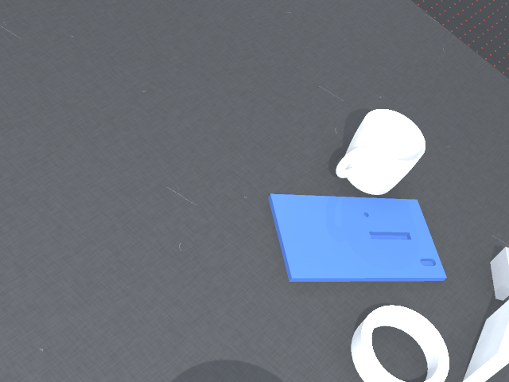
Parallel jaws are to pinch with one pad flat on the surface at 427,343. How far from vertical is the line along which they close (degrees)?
90°
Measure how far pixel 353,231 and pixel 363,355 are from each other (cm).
16.3 centimetres
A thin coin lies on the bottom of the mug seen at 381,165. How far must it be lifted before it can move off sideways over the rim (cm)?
6.5 centimetres
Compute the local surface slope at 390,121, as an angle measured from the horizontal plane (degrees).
89°
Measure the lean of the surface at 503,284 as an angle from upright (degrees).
0°
